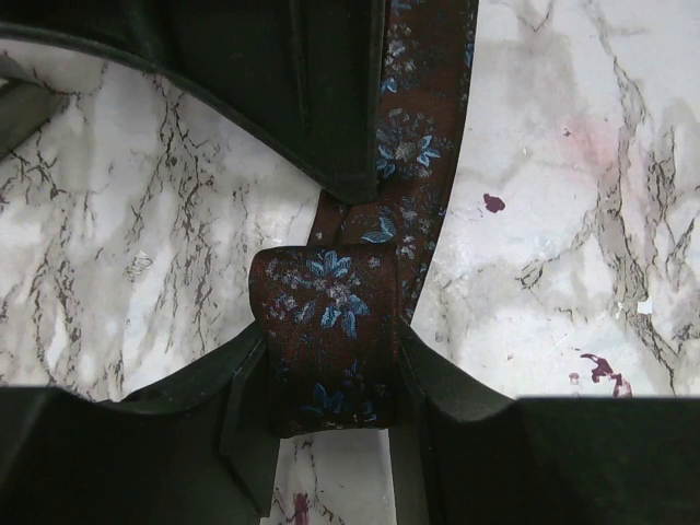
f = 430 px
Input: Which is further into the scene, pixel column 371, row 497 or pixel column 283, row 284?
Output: pixel column 371, row 497
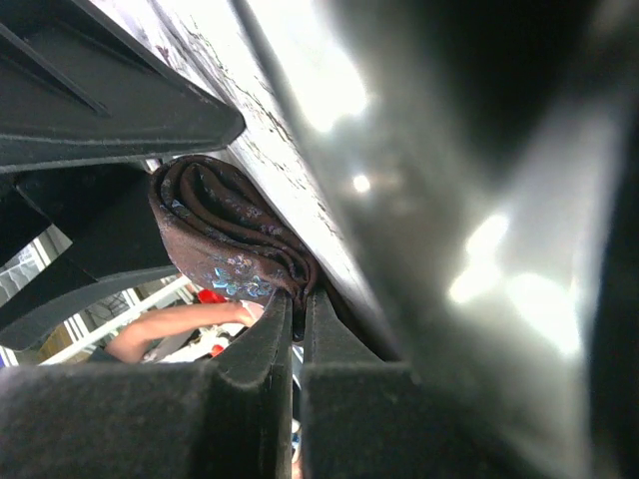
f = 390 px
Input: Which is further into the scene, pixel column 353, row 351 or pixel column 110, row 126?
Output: pixel column 110, row 126
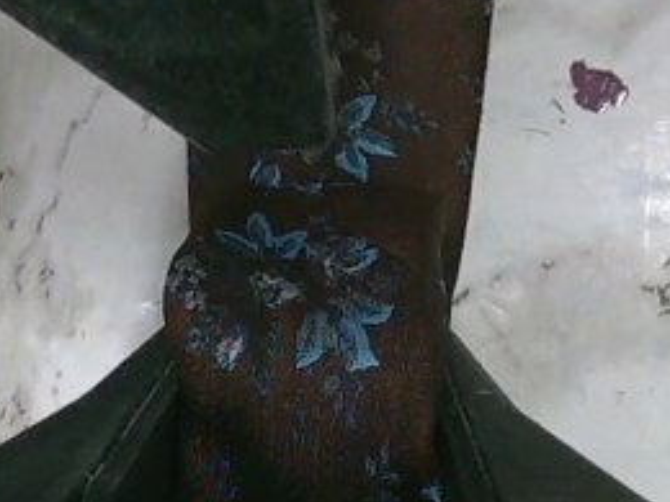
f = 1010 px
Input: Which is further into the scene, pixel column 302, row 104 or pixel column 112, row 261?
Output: pixel column 112, row 261
